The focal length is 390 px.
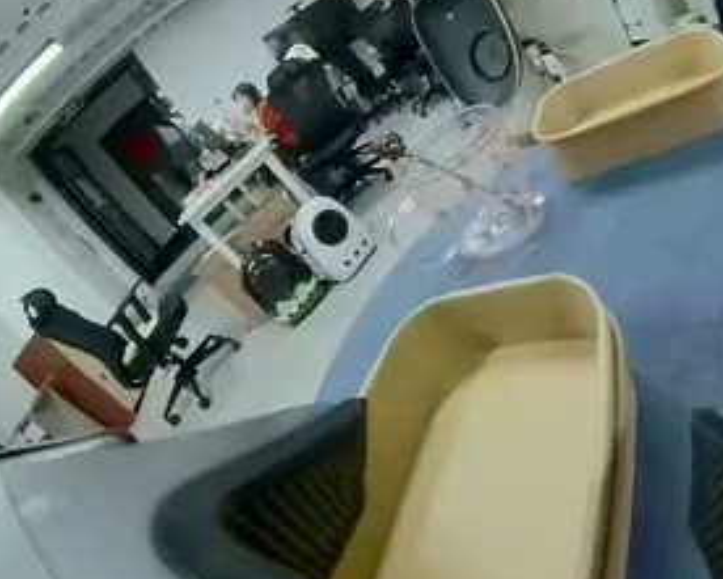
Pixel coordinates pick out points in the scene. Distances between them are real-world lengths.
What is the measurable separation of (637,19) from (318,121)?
7.459 ft

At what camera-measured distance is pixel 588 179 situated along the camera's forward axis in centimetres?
25.5

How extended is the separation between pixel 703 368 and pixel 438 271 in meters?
0.222

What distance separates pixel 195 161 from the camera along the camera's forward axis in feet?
9.043

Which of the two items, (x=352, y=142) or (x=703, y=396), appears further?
(x=352, y=142)

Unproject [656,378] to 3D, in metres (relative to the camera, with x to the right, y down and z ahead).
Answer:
(0.121, 0.044, 0.138)

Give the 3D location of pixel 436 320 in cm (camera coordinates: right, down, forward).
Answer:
(3.8, 1.7, 20.8)

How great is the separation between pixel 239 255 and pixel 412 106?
8.087 ft

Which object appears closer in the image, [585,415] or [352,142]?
[585,415]

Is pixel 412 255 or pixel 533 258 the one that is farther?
pixel 412 255

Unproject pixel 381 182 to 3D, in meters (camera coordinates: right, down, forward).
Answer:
(0.115, -0.752, 2.805)

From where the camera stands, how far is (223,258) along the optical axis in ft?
7.295

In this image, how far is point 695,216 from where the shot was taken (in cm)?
16.3

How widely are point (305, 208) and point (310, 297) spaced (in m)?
0.445

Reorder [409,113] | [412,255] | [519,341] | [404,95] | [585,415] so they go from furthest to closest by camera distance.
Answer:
[404,95] > [409,113] > [412,255] > [519,341] > [585,415]

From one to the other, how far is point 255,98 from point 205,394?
7.567ft

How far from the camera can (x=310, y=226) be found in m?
1.968

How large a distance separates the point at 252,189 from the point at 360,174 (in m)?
1.502

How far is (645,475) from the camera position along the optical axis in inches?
4.74

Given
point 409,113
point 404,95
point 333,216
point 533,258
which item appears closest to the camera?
point 533,258

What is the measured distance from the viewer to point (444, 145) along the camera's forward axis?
297 millimetres

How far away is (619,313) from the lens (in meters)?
0.172

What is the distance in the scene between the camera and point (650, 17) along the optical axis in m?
1.372
